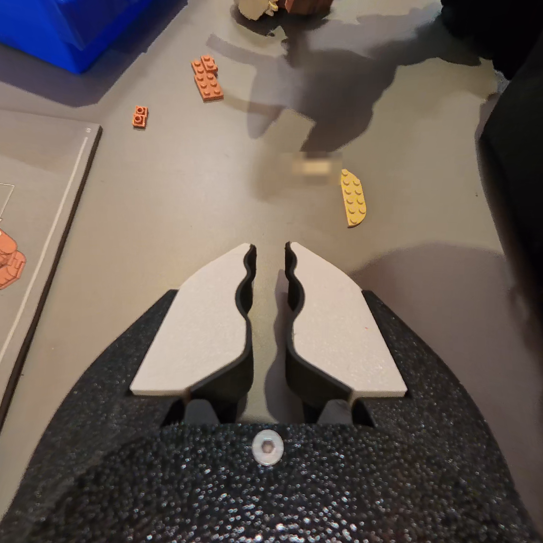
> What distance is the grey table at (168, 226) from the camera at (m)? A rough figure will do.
0.16
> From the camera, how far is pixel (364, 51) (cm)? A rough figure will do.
26
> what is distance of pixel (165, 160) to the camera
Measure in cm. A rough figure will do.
18
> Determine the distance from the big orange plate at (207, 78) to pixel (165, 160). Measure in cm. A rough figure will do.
8
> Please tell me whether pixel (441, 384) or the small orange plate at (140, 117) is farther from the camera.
small orange plate at (140, 117)
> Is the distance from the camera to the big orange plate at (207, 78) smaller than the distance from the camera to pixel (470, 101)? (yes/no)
Yes.
